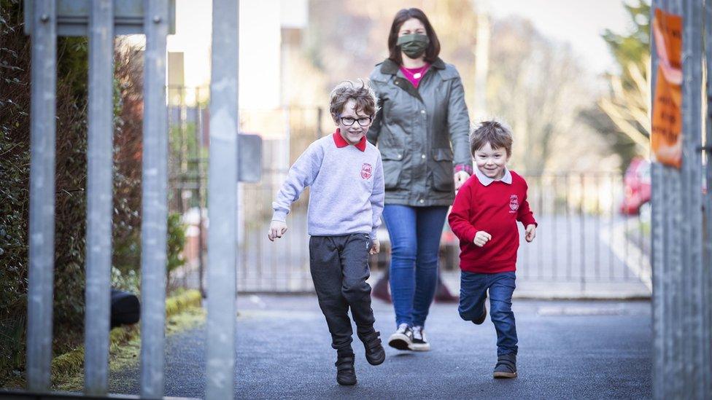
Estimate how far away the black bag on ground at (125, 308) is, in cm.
1160.9
